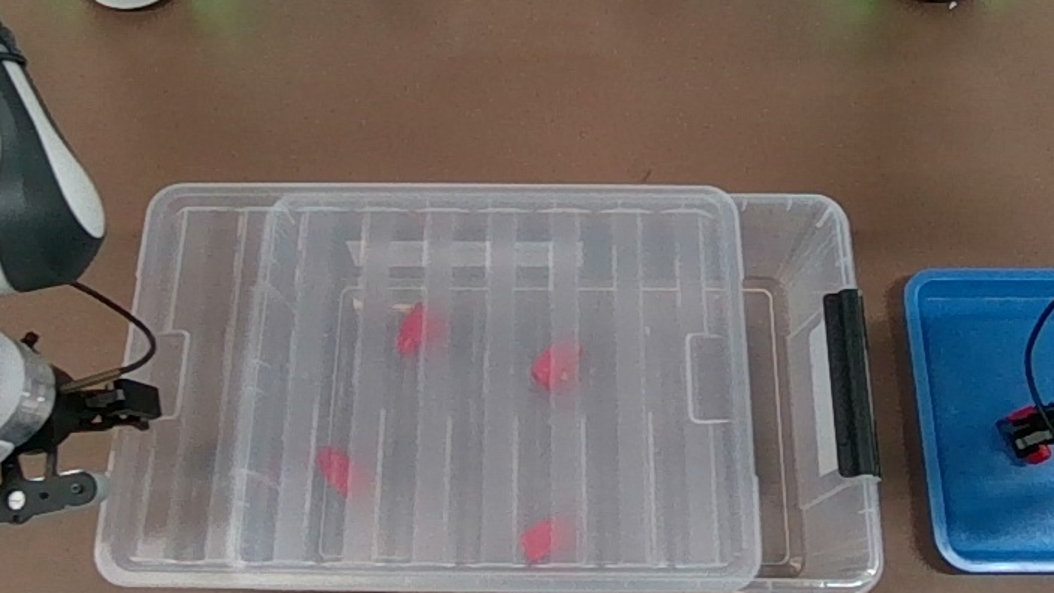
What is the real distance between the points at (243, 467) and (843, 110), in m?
0.832
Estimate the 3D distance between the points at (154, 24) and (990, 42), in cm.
108.0
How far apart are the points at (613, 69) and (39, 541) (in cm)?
86.1
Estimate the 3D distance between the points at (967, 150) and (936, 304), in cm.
21.7
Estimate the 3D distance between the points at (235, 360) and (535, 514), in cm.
31.7
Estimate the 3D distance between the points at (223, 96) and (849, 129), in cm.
78.7
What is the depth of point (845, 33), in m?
1.273
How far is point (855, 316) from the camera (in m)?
0.936
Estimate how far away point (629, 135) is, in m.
1.224
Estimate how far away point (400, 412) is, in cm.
91.3
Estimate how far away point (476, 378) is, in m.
0.924
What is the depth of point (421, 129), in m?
1.236
